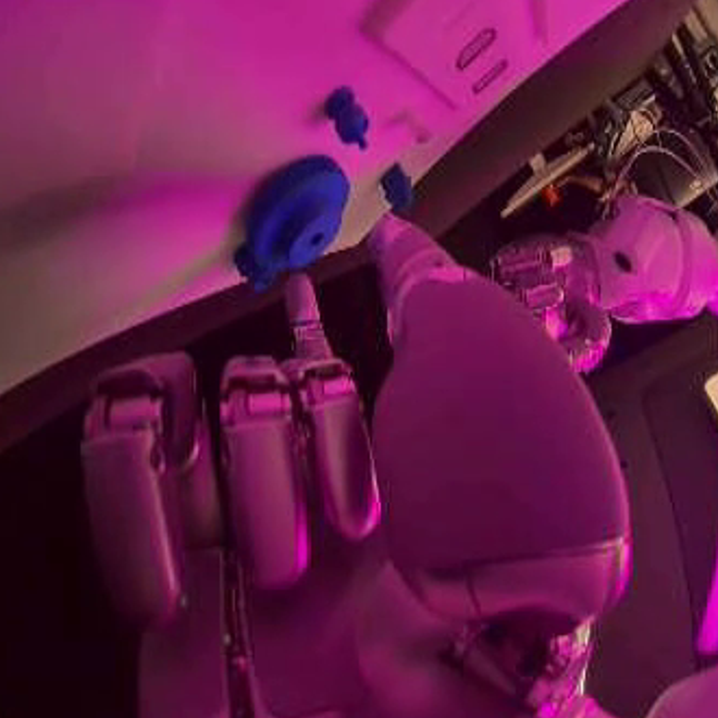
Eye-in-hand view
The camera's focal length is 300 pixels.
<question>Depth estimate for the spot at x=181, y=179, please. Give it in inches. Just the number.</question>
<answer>3.5</answer>
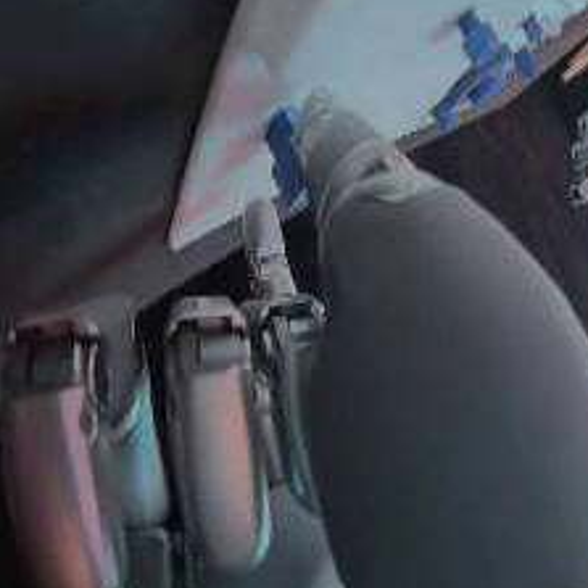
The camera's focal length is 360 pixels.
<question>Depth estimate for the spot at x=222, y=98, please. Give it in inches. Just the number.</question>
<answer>3.8</answer>
